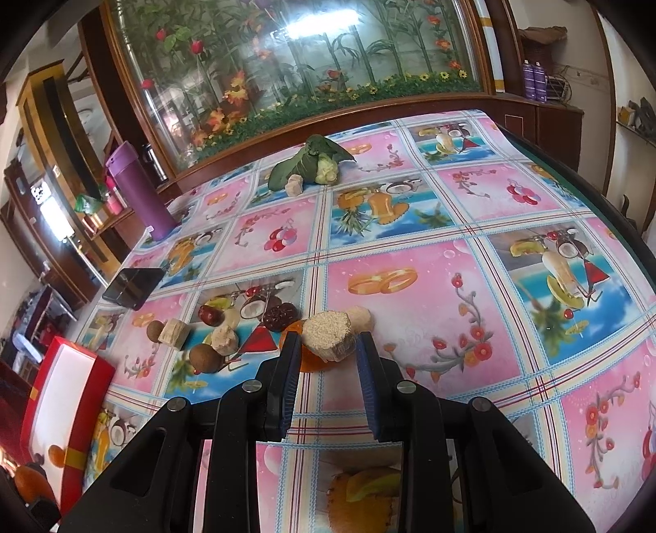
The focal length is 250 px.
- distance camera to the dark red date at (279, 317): 18 cm
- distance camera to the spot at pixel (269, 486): 10 cm
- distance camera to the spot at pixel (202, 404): 7 cm
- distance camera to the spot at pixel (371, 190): 31 cm
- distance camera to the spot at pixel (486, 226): 20 cm
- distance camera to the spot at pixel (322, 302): 20 cm
